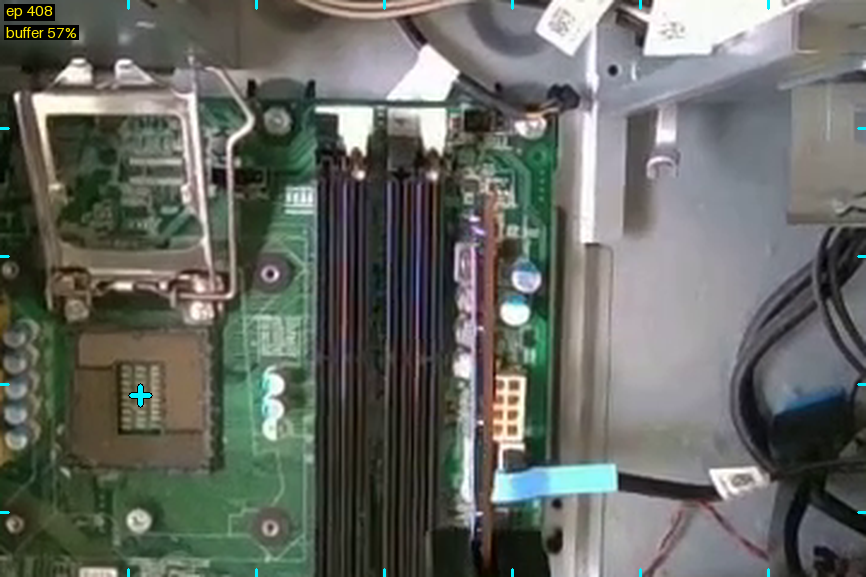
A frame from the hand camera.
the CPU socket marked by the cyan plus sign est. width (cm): 4
